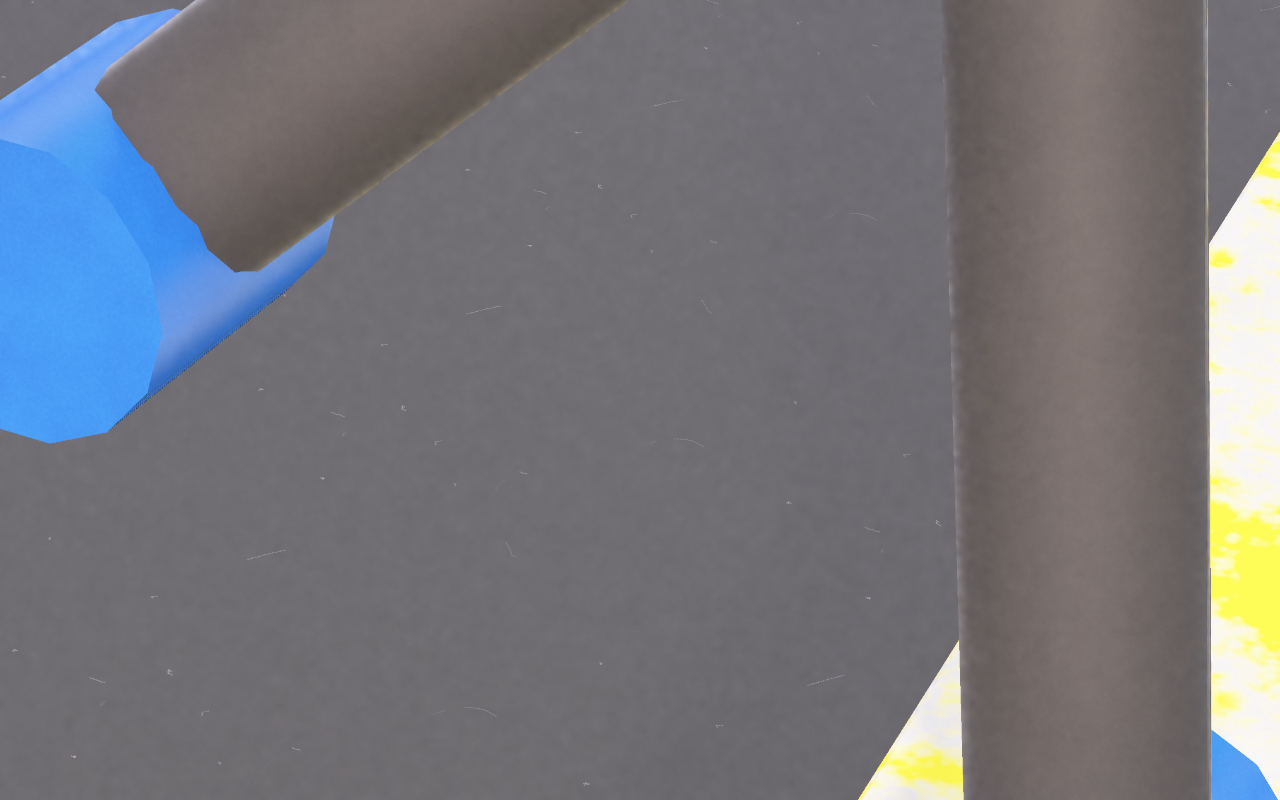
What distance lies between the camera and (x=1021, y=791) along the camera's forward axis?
3.920ft

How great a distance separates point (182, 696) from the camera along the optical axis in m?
3.146

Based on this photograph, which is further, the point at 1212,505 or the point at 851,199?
the point at 851,199

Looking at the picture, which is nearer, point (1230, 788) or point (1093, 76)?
point (1093, 76)

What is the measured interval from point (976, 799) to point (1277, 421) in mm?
483

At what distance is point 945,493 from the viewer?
3.403 metres

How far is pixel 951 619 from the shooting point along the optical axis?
3.264m

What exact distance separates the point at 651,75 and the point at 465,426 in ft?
1.853

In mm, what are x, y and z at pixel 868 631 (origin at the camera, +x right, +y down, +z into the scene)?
(138, 140, 3247)

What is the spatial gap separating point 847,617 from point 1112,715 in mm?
2080

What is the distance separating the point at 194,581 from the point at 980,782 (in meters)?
2.089

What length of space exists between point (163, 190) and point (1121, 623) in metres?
0.230

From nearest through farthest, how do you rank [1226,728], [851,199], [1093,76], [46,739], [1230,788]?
1. [1093,76]
2. [1230,788]
3. [1226,728]
4. [46,739]
5. [851,199]

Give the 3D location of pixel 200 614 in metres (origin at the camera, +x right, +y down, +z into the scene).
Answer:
(-0.264, 0.129, 3.230)

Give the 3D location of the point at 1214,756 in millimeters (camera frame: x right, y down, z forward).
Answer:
(133, 82, 1241)

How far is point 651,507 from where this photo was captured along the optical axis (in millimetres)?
3370

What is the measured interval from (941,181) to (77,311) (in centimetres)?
265.4

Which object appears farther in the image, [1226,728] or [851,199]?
[851,199]

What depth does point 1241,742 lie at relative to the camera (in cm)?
150.0

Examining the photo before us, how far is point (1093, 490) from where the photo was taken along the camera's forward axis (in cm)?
115.8

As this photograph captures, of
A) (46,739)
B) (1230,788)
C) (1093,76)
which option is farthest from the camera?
(46,739)

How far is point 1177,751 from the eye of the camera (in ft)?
3.913

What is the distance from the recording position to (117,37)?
1.221 metres
